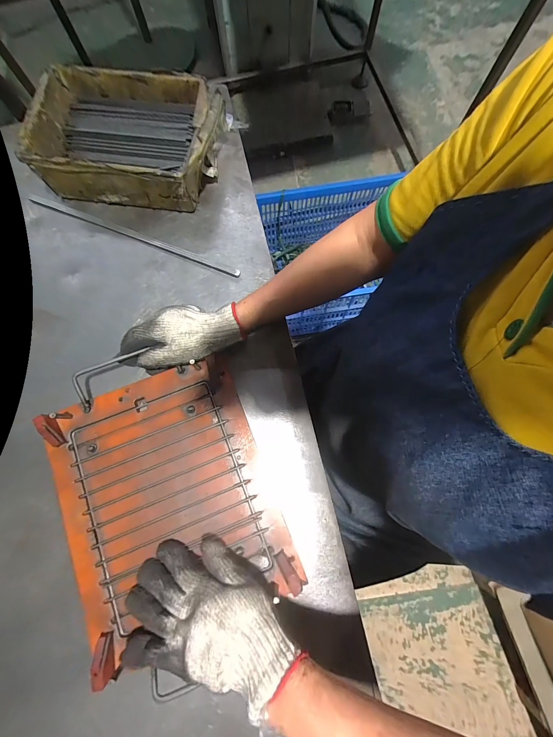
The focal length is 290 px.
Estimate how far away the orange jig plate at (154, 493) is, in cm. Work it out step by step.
Opposite edges: (33, 419), (119, 664)
Physical size ≈ 31.8 cm
Apparent size = √((119 − 33)² + (664 − 419)²) = 260 px
Distance from the camera = focal length × physical size / apparent size = 290 × 31.8 / 260 = 35.5 cm
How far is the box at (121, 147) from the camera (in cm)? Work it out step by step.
Opposite edges: (19, 132), (224, 132)
Physical size ≈ 30.9 cm
Apparent size = 224 − 19 = 205 px
Distance from the camera = focal length × physical size / apparent size = 290 × 30.9 / 205 = 43.7 cm
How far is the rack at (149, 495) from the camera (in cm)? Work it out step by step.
Opposite edges: (68, 408), (117, 674)
Physical size ≈ 33.7 cm
Apparent size = √((117 − 68)² + (674 − 408)²) = 270 px
Distance from the camera = focal length × physical size / apparent size = 290 × 33.7 / 270 = 36.2 cm
